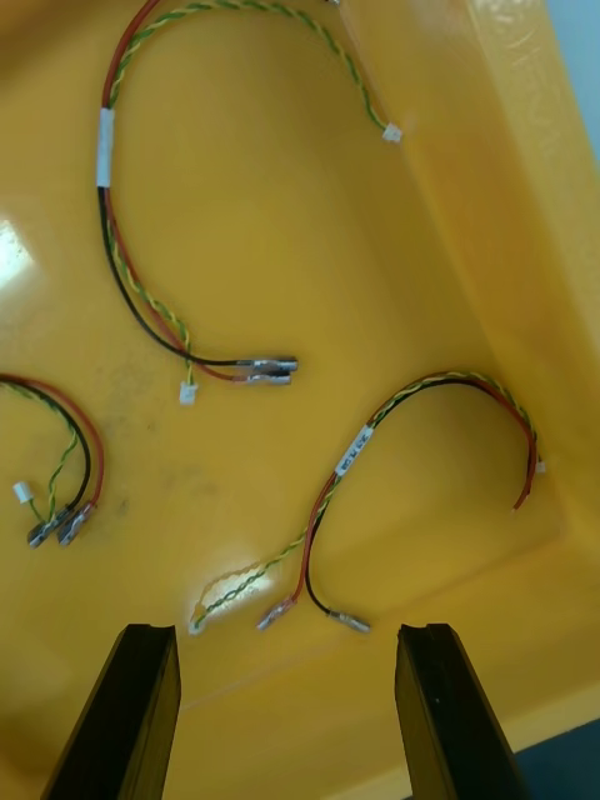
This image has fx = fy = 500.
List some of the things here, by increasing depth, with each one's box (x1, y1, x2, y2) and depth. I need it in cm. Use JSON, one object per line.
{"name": "yellow plastic bin", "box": [0, 0, 600, 800], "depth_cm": 17.0}
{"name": "wire harness", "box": [96, 0, 401, 405], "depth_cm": 18.2}
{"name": "wire harness", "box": [189, 370, 542, 635], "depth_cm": 19.5}
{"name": "wire harness", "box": [0, 374, 104, 548], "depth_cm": 20.5}

